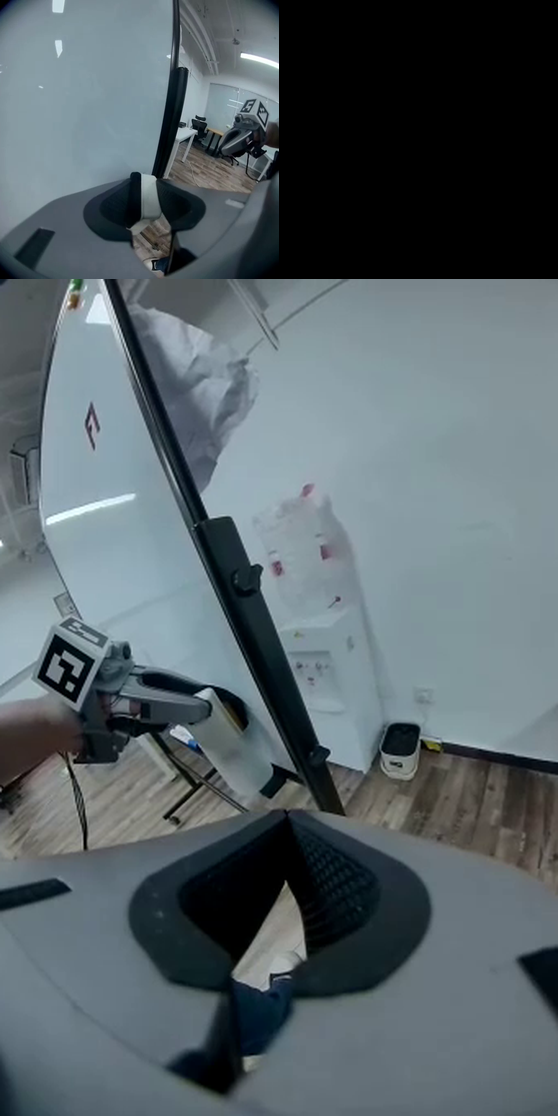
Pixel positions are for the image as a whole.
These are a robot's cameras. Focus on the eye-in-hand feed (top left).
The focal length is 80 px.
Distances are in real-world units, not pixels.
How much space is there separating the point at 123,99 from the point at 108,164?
7.6 cm

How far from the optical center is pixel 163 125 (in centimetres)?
13.7

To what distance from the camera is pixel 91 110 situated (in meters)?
0.06

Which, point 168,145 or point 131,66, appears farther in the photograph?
point 168,145

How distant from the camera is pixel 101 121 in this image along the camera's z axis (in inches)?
2.80

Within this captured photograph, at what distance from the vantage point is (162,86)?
101mm

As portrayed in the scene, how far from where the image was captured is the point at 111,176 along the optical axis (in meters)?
0.10

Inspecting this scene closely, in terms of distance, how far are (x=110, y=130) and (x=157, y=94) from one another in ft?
0.26

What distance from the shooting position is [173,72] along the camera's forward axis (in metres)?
0.10

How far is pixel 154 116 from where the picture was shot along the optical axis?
4.47 inches

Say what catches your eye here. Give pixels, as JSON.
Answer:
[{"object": "eraser", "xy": [150, 198]}]

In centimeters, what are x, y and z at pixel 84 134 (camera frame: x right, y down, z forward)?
(-4.9, -0.5, 6.5)

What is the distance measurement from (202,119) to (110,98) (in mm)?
2966

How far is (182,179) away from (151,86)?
5.393 feet

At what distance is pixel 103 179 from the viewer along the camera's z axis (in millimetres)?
97

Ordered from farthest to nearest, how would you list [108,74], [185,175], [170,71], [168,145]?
[185,175] > [168,145] > [170,71] > [108,74]

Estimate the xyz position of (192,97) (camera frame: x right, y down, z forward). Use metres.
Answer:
(1.615, -1.275, 2.082)

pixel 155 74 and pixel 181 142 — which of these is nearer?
pixel 155 74
